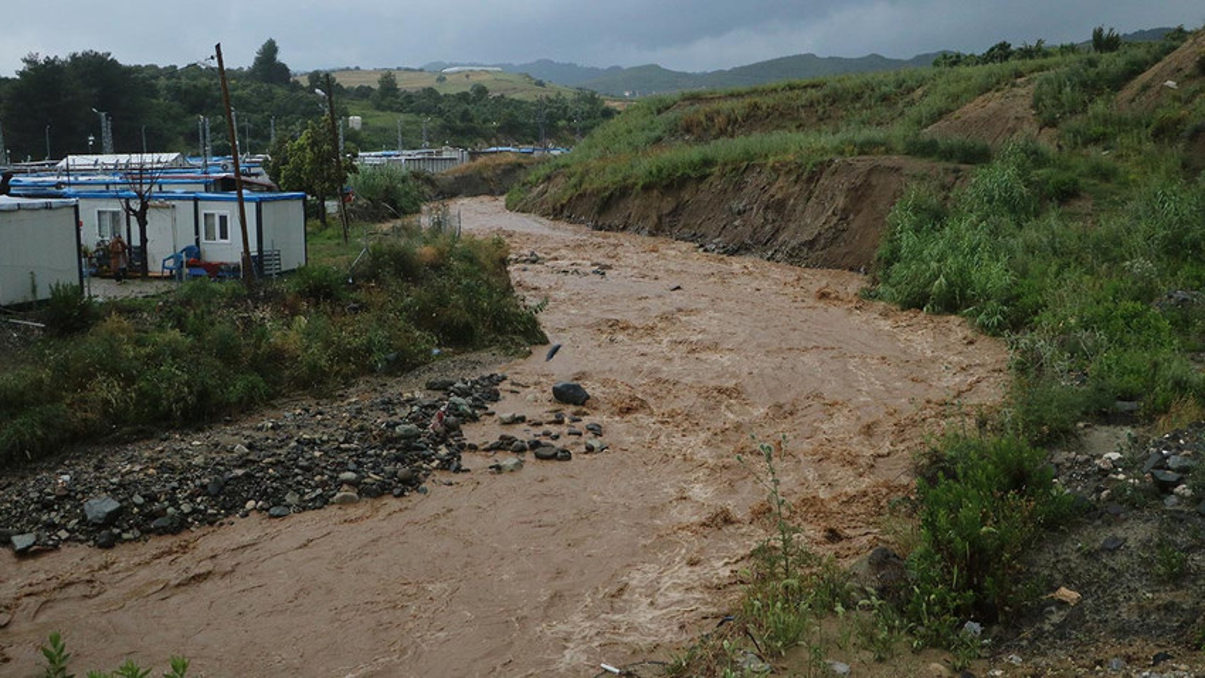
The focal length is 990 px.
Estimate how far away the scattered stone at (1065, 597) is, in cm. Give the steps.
Endpoints: (1052, 592), (1080, 601)
Actual size ≈ 24.7 cm
Apparent size = sqrt((1080 - 1052)^2 + (601 - 592)^2) = 29 px
Depth = focal length * actual size / apparent size = 990 * 24.7 / 29 = 843.2 cm
